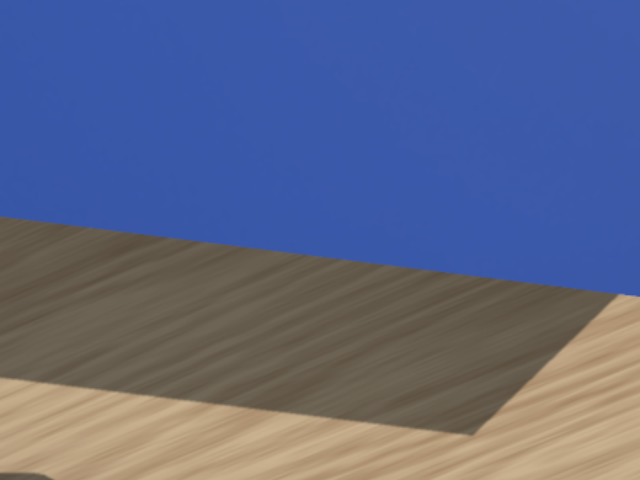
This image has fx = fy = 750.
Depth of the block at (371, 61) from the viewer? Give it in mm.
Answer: ~60mm
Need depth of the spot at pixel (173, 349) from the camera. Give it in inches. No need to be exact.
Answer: ~5in
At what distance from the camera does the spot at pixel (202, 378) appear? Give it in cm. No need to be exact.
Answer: ~12cm
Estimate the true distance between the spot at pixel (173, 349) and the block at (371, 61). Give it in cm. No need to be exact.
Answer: ~7cm
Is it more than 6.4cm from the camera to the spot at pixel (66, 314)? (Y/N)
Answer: Y
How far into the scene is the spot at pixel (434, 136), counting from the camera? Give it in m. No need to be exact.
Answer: ~0.06m
